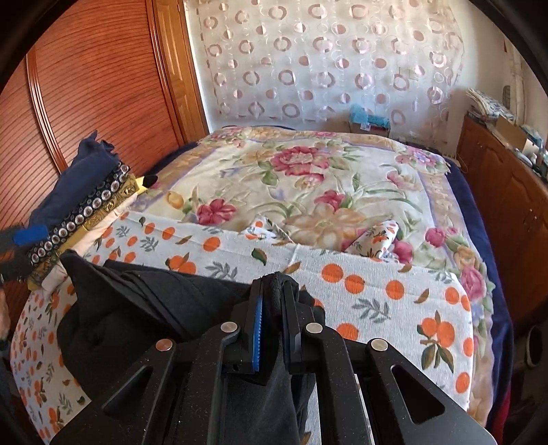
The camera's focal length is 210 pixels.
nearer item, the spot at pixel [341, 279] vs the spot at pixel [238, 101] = the spot at pixel [341, 279]
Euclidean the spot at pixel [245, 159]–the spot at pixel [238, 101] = 1.135 meters
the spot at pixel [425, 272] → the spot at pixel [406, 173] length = 0.739 meters
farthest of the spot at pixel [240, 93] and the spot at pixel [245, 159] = the spot at pixel [240, 93]
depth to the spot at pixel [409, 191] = 0.650 meters
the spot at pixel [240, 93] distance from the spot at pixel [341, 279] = 1.905 meters
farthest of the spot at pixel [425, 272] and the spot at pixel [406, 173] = the spot at pixel [406, 173]
